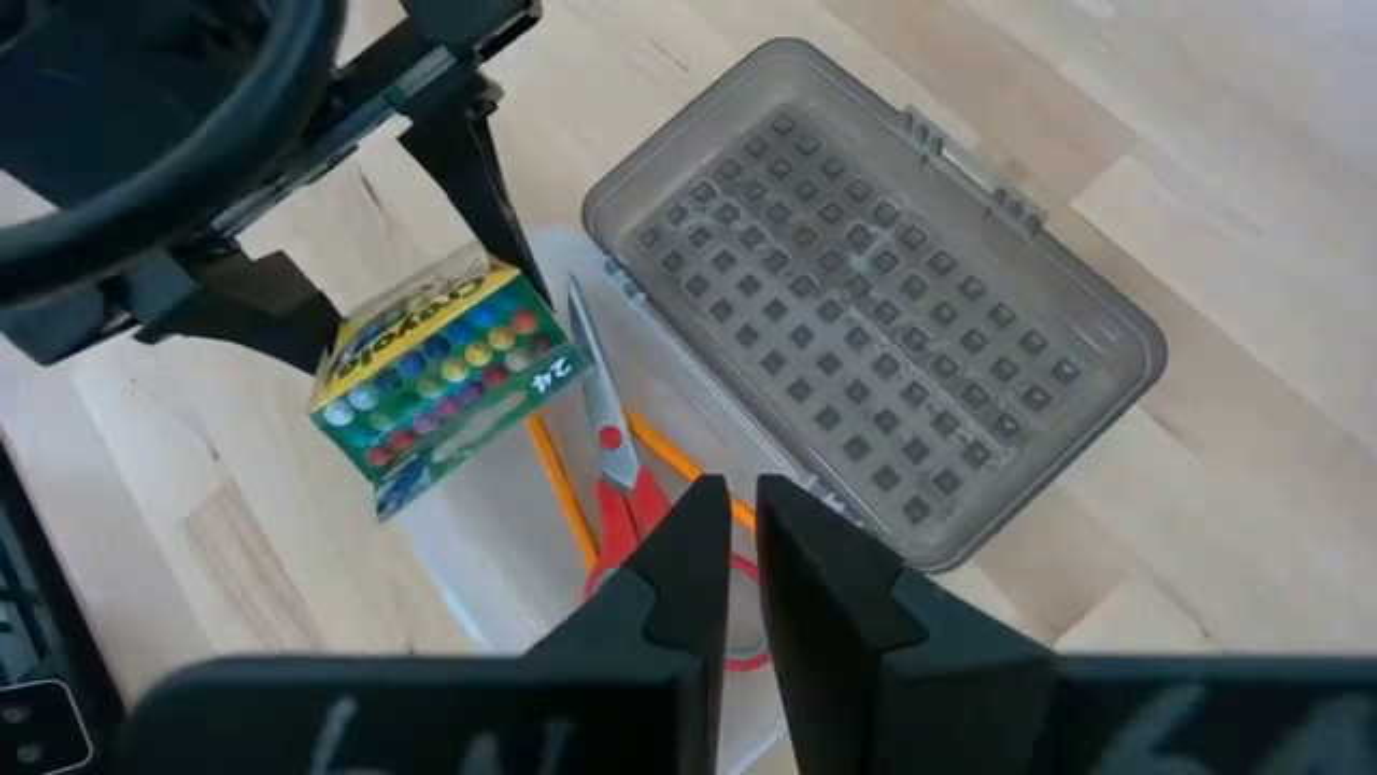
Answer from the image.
Estimate depth: the scissors at 633,502. I need it in millimeters. Just the number.
309
Measure the grey dotted lid at 934,354 for me, longest side. I need it in millimeters. Just the number.
236
I'm about to grab the grey dotted lid at 934,354. How wide is it in millimeters? Just the number.
149
Not the length, the width: how wide is the green-yellow crayon box at 452,356 in millimeters? Just the number.
70
I'd like to know the distance between the grey dotted lid at 934,354 and the scissors at 633,502. I need it in millimeters. Just the number.
147
i need the depth for the green-yellow crayon box at 452,356
I need it in millimeters. Just the number.
202
